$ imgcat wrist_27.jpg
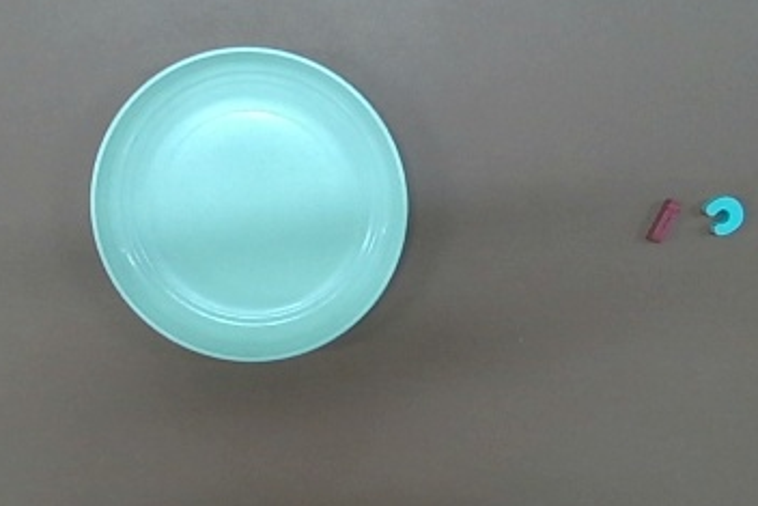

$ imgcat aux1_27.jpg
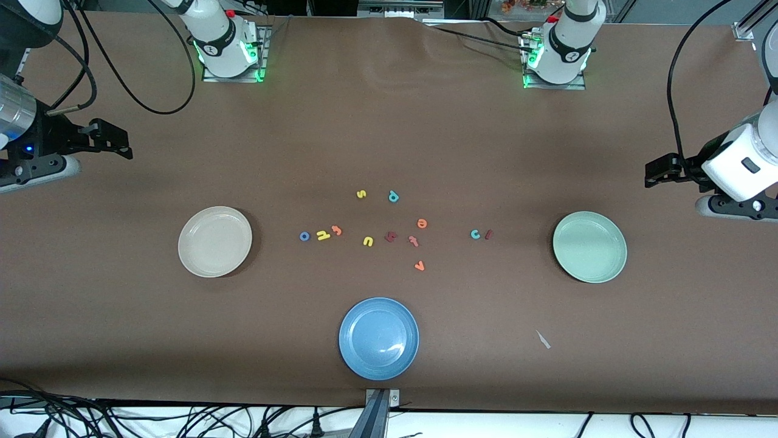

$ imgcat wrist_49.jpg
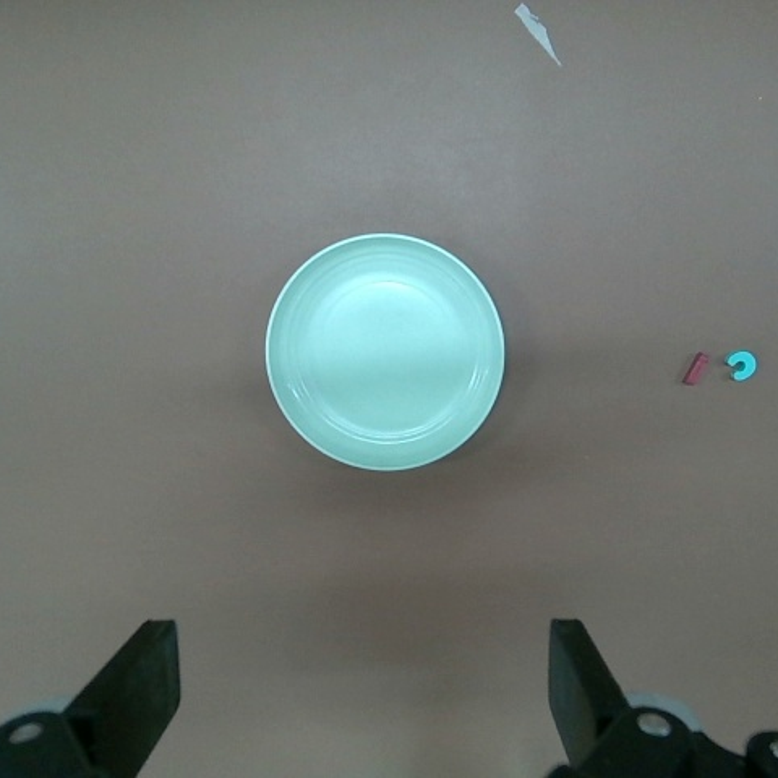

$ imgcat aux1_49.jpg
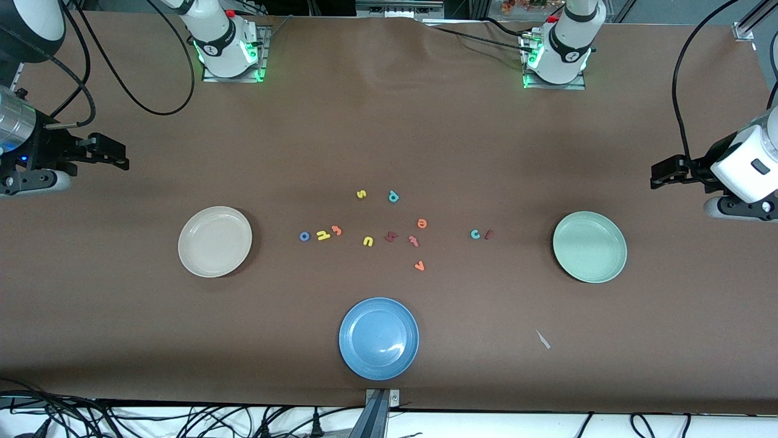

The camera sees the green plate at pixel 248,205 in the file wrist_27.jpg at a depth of 0.540 m.
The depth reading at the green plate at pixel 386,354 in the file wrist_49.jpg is 0.540 m.
